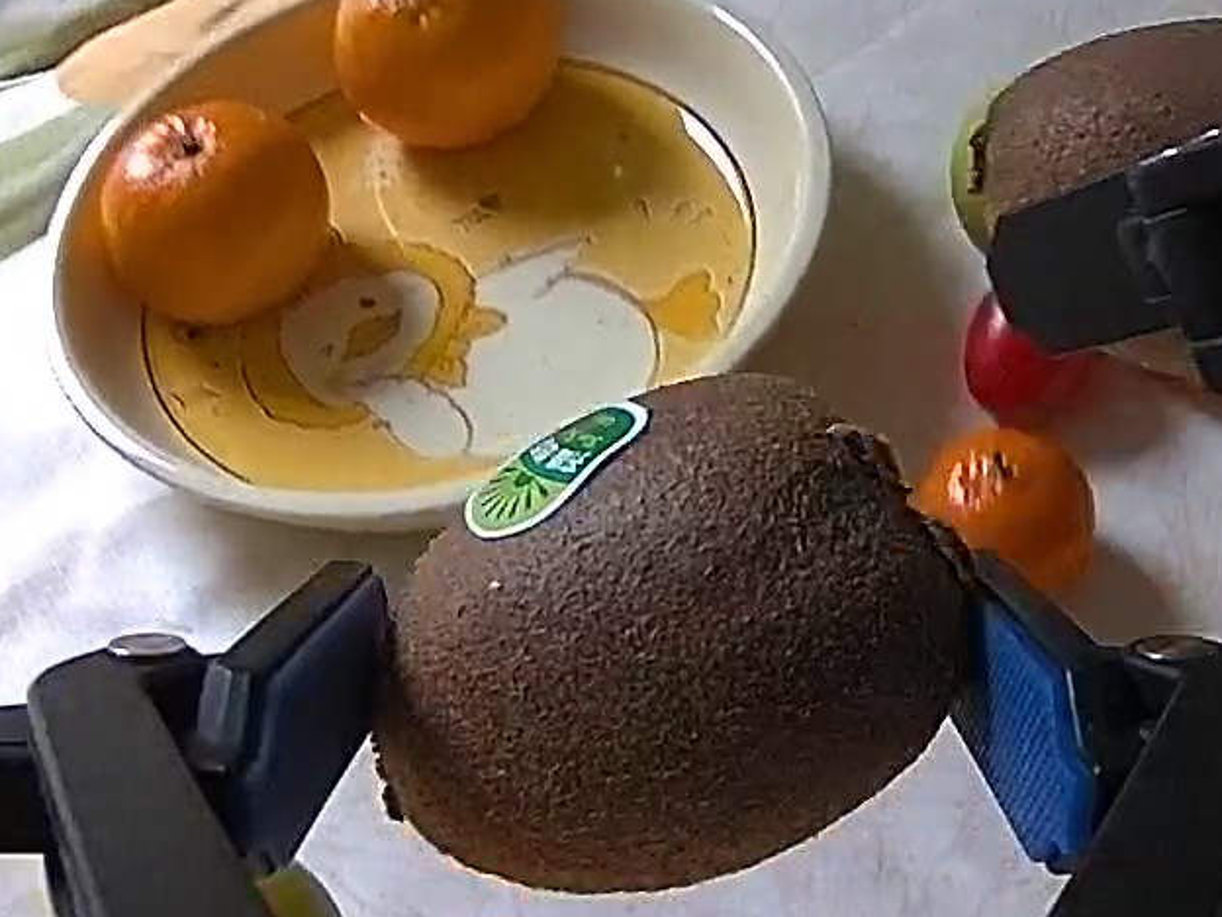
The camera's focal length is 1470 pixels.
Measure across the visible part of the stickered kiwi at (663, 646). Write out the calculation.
Real span ≈ 5.8 cm
Edges: (396, 814), (911, 492)
Apparent span = √((911 − 396)² + (814 − 492)²) = 607 px
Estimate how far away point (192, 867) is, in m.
0.074
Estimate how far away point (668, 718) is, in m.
0.120
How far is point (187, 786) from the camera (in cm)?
8.4
